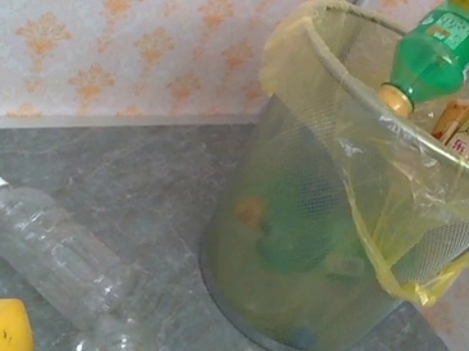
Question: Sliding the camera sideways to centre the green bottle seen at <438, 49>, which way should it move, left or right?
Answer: right

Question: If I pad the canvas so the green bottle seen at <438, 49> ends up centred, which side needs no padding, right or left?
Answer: left

